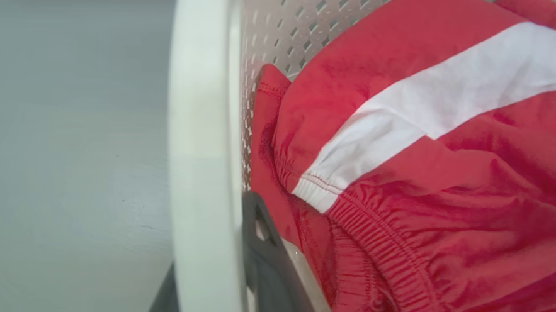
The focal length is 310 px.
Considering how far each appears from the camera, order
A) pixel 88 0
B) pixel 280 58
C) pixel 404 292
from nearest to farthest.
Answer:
1. pixel 404 292
2. pixel 280 58
3. pixel 88 0

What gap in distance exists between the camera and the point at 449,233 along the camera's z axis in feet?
0.46

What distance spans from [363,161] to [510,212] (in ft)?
0.23

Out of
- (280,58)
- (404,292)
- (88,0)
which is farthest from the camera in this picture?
(88,0)

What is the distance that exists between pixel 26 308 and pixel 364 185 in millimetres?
222

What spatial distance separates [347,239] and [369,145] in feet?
0.15

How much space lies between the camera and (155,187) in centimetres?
20.2

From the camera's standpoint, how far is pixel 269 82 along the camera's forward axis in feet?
0.52

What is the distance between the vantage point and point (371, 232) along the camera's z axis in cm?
14.3

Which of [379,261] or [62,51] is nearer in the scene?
[379,261]

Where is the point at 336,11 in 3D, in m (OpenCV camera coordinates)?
(0.029, -0.073, 0.169)

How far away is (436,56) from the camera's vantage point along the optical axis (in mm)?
154

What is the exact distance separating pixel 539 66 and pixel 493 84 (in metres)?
0.02

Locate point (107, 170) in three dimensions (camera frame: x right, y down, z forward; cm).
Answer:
(-11.8, 0.9, 19.8)

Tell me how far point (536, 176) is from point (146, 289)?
0.22 m

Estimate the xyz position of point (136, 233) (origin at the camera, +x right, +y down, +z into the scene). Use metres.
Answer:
(-0.095, 0.052, 0.192)

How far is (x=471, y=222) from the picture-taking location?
14.5 cm

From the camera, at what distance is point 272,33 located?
6.04 inches

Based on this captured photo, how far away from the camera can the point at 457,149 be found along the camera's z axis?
16.0 centimetres

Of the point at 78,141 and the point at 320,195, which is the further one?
the point at 78,141

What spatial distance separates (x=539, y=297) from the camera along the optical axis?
0.13m

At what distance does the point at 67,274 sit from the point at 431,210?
216mm

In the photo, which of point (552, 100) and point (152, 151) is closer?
point (552, 100)
